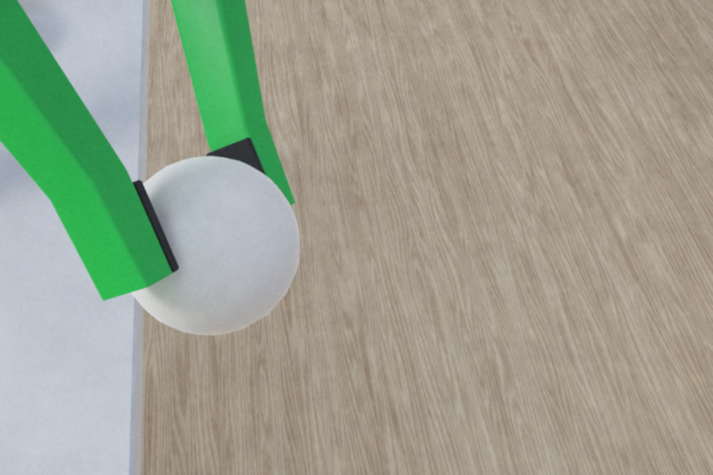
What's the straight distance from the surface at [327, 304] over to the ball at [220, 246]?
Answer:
approximately 153.7 centimetres
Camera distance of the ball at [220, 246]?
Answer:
approximately 17.9 centimetres
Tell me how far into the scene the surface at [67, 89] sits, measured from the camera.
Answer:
approximately 16.2 centimetres
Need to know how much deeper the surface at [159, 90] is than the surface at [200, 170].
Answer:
approximately 195.3 centimetres
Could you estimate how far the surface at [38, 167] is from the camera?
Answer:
approximately 16.5 centimetres
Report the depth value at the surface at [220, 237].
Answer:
approximately 17.9 centimetres
